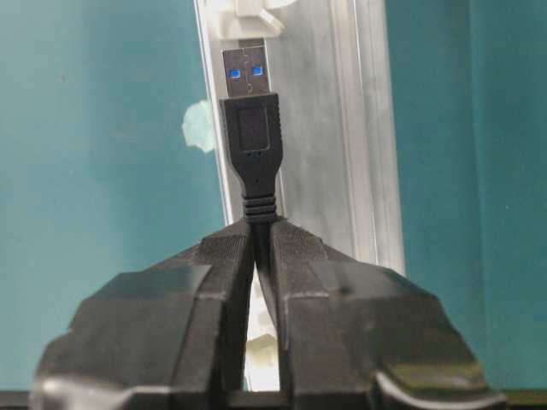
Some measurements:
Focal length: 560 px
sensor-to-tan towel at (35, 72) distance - no tan towel visible
silver rail position in the image - (342, 128)
